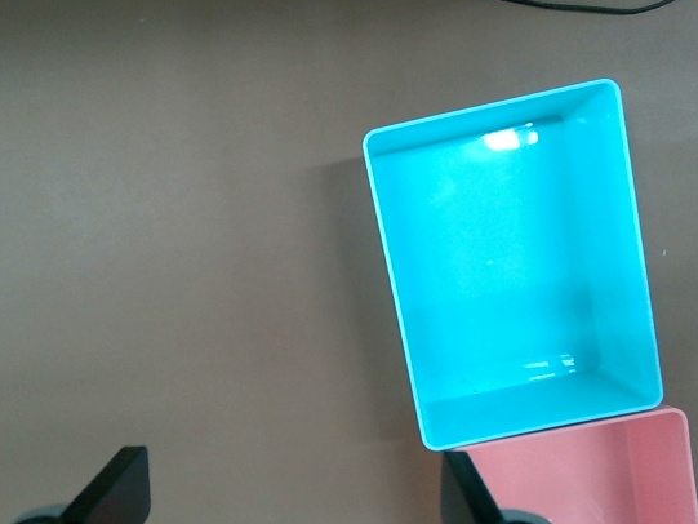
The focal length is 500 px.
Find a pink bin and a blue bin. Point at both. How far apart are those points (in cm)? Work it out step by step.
Pink bin: at (605, 480), depth ≈ 59.2 cm
Blue bin: at (505, 200), depth ≈ 56.8 cm
Offset in the image plane ≈ 35.5 cm
Depth offset = 59.2 − 56.8 = 2.4 cm
Straight-line distance = √(offset in the image plane² + depth offset²) = √(35.5² + 2.4²) = 35.6 cm
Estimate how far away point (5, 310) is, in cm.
59.8
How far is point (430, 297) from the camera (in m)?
0.581
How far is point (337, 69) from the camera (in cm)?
55.9
